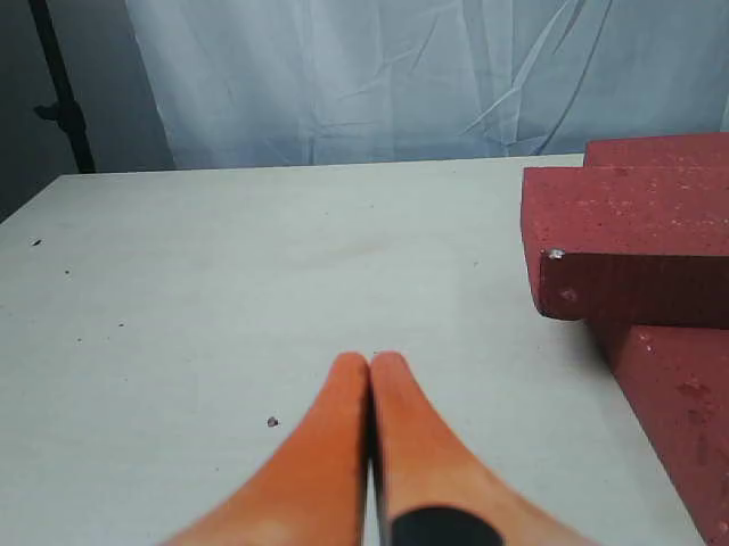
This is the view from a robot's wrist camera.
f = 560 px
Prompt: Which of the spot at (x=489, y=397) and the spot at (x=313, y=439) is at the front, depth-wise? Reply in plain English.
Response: It's the spot at (x=313, y=439).

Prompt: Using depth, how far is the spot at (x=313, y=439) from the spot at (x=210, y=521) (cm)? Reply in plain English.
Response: That's roughly 2 centimetres.

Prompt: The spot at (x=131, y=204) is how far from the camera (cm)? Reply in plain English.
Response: I'd say 64 centimetres.

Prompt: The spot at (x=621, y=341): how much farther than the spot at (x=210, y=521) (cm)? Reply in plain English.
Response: Around 28 centimetres, I think.

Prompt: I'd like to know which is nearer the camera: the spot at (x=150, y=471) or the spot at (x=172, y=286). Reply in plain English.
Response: The closer one is the spot at (x=150, y=471).

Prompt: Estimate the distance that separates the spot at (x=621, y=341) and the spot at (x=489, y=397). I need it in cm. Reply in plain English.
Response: 9 centimetres or so.

